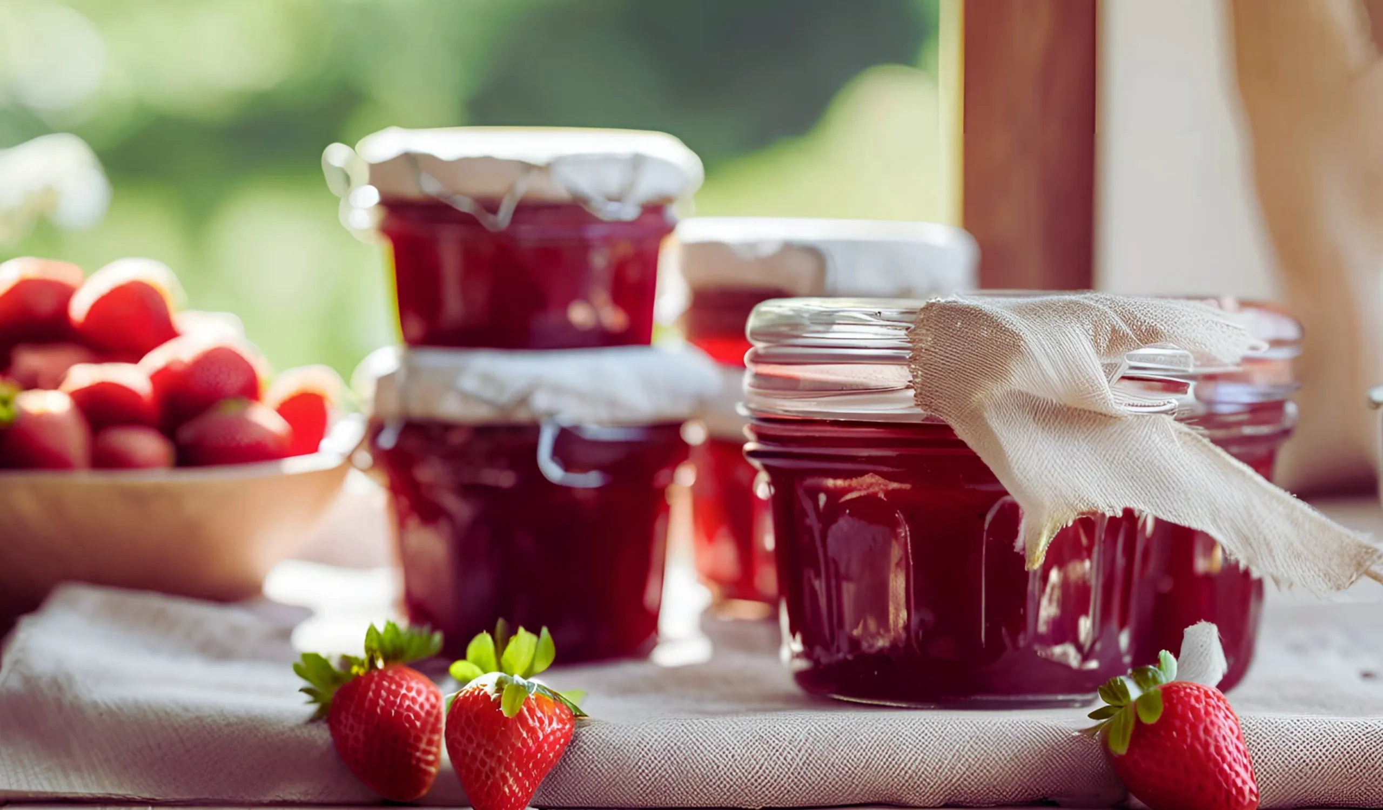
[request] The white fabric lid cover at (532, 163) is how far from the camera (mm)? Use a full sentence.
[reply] The camera is separated from the white fabric lid cover at (532, 163) by 510 millimetres.
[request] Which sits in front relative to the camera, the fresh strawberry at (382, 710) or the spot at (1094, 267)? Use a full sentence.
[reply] Comparing how far the fresh strawberry at (382, 710) and the spot at (1094, 267) are from the camera, the nearer is the fresh strawberry at (382, 710).
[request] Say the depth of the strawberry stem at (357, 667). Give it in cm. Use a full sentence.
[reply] The estimated depth of the strawberry stem at (357, 667) from the camera is 44.8 centimetres.
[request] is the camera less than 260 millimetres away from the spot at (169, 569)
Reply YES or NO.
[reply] NO
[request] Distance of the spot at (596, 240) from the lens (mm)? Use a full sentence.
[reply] The depth of the spot at (596, 240) is 529 millimetres.
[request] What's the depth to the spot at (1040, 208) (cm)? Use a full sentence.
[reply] In this image, the depth of the spot at (1040, 208) is roughly 63.5 centimetres.
